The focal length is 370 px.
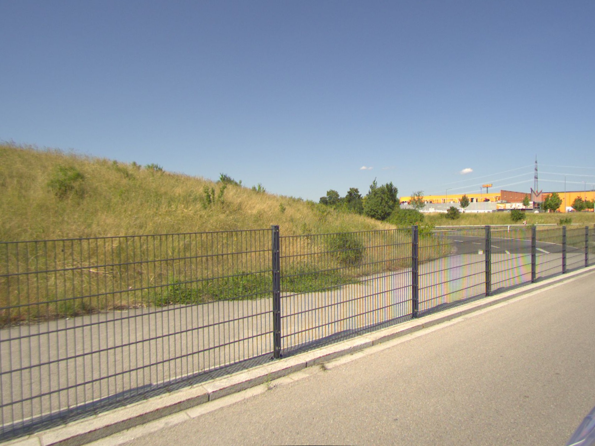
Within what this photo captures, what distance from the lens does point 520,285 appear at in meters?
7.92

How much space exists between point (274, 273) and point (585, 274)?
899 cm

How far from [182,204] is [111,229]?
5.27m

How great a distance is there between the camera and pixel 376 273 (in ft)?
41.9

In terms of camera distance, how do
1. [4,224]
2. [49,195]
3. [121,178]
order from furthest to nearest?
1. [121,178]
2. [49,195]
3. [4,224]

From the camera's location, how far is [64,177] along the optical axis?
1543 centimetres

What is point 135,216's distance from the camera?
1412 centimetres

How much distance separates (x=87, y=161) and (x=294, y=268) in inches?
774

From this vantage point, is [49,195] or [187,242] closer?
[187,242]

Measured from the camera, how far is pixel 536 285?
8017 millimetres

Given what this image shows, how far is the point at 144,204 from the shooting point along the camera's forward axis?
1578 cm

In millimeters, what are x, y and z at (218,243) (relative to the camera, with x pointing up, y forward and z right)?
(-694, 13084, -2754)

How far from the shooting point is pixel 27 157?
59.6 feet

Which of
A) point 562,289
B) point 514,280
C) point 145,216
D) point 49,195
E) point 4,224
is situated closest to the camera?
point 562,289

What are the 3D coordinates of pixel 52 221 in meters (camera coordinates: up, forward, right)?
(0.04, 11.75, -7.53)

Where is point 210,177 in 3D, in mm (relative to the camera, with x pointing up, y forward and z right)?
(3476, 29550, -6836)

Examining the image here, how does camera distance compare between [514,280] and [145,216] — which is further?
[145,216]

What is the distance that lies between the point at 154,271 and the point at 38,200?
5696mm

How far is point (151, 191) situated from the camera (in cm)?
1836

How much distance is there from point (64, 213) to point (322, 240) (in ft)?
31.1

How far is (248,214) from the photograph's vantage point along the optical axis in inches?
734

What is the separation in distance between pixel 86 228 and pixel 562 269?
1455 cm

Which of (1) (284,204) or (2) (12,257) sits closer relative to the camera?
(2) (12,257)
